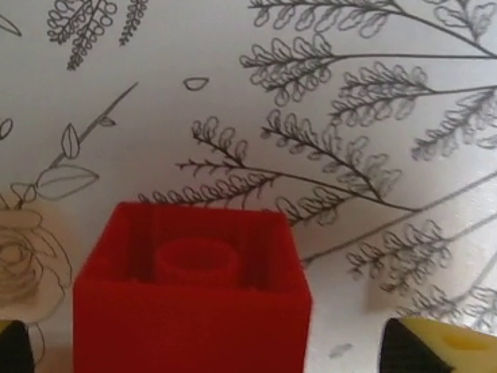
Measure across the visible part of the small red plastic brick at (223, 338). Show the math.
Actual size ≈ 3.1 cm
Edge pixels: (73, 338), (307, 338)
Size in the image = 307 − 73 = 234 px
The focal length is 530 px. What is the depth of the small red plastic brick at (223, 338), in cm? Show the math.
Distance = focal length × actual size ÷ size in the image = 530 × 3.1 ÷ 234 = 7.0 cm
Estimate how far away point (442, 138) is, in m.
0.093
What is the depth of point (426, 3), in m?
0.087
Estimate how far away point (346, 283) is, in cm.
10.1
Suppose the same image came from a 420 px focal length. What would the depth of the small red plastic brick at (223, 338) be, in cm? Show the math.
Distance = focal length × actual size ÷ size in the image = 420 × 3.1 ÷ 234 = 5.6 cm
